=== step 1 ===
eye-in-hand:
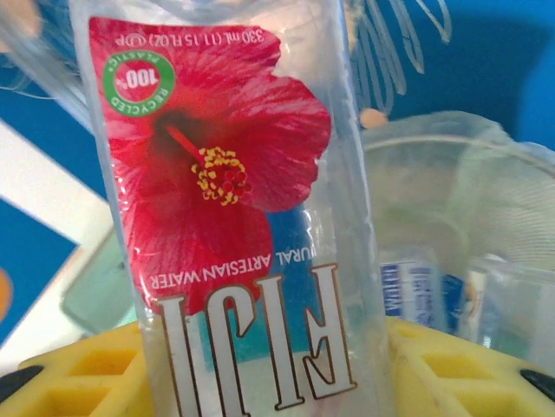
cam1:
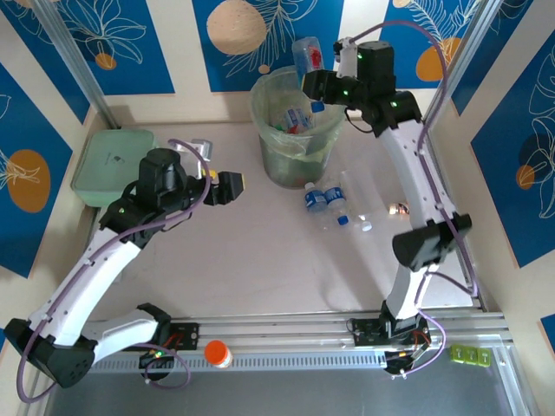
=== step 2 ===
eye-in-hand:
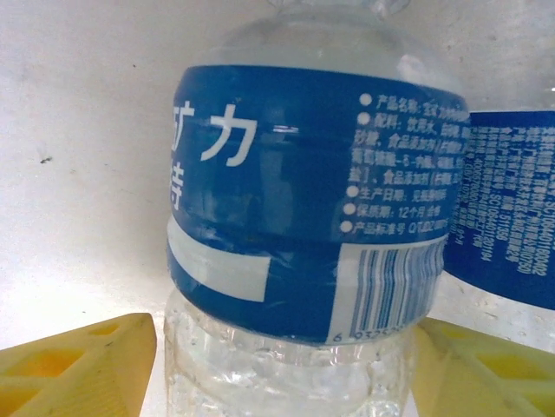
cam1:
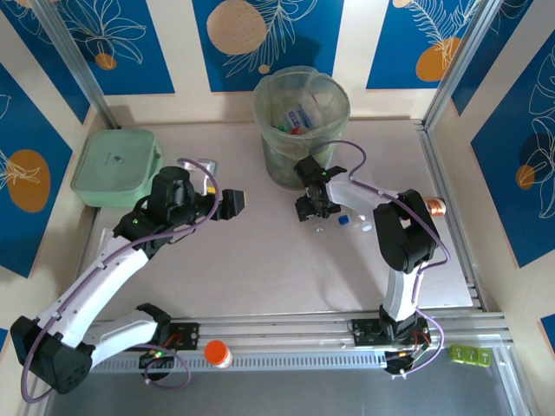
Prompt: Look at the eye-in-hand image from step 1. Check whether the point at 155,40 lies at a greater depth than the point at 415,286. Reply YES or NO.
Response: NO

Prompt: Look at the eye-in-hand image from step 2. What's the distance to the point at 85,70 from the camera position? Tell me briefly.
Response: Roughly 10.2 centimeters.

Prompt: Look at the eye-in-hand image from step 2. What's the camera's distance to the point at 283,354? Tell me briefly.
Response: Roughly 6.9 centimeters.

